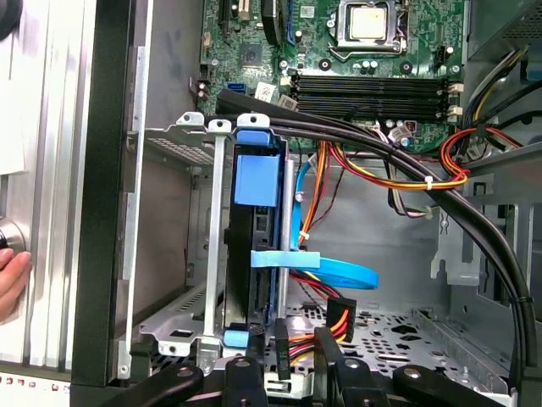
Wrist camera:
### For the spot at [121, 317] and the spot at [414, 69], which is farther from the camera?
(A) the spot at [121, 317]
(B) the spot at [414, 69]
B

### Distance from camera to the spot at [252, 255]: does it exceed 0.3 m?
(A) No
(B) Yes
A

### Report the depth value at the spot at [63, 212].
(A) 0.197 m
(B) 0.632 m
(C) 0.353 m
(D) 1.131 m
C

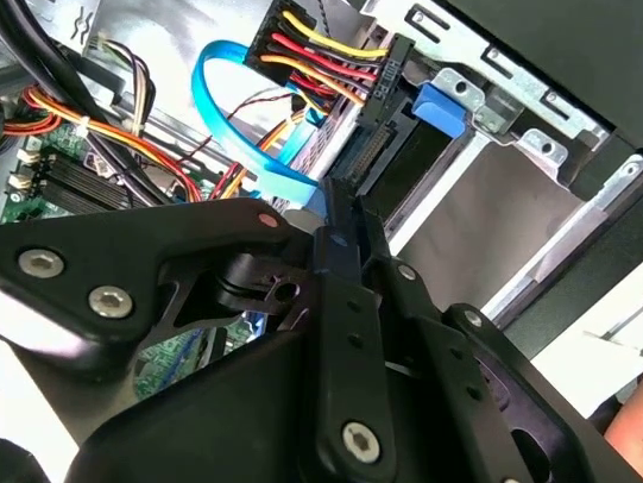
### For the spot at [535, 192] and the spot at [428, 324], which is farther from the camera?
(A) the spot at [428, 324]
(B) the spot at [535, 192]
B

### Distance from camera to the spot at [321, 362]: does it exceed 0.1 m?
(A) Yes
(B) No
B

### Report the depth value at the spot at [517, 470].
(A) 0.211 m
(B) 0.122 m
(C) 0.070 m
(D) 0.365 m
C

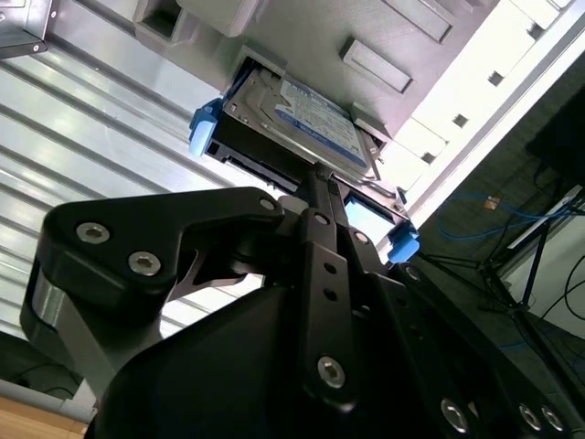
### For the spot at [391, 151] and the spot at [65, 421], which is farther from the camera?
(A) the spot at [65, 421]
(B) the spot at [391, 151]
A

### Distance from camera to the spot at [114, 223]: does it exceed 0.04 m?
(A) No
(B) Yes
B

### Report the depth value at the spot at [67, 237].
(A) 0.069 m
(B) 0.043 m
A

